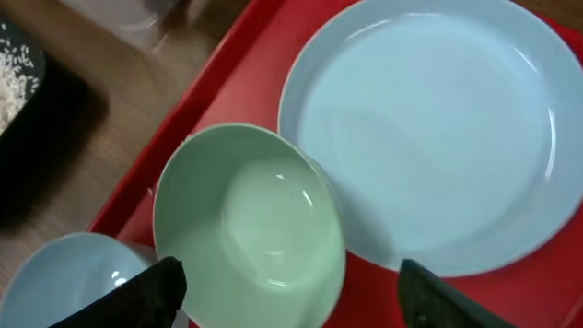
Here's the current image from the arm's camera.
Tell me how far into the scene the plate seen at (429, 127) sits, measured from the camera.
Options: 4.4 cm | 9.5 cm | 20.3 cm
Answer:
20.3 cm
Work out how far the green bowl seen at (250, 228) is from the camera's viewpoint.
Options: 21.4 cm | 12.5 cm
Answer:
21.4 cm
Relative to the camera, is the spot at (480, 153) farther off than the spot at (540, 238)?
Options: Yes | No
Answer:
Yes
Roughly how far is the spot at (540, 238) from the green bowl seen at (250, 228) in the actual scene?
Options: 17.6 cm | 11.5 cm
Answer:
17.6 cm
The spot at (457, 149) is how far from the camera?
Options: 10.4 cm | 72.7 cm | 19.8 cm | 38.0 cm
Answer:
19.8 cm
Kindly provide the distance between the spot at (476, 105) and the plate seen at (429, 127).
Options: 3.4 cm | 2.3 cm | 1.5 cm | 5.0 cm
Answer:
3.4 cm
